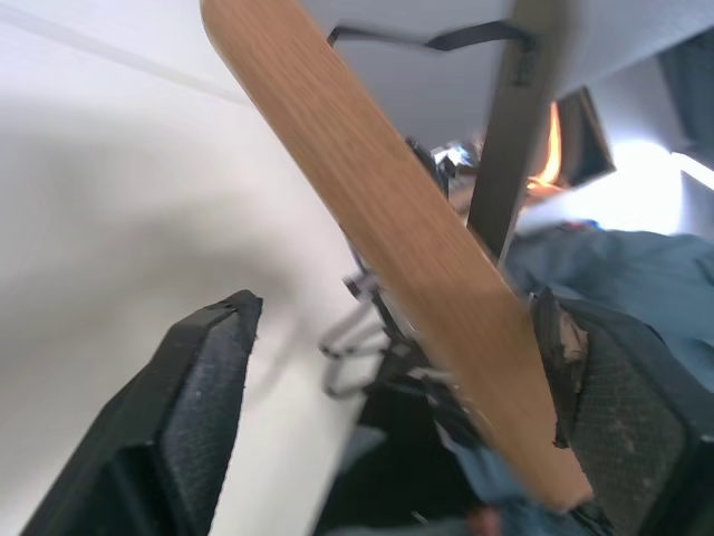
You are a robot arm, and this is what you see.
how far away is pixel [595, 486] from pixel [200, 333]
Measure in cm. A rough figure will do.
7 cm.
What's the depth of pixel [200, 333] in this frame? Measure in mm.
75 mm.
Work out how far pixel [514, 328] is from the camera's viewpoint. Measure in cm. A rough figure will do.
10 cm.
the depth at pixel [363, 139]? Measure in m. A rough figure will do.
0.11 m.
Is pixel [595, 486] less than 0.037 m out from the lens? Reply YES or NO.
NO.
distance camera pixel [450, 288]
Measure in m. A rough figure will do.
0.10 m.
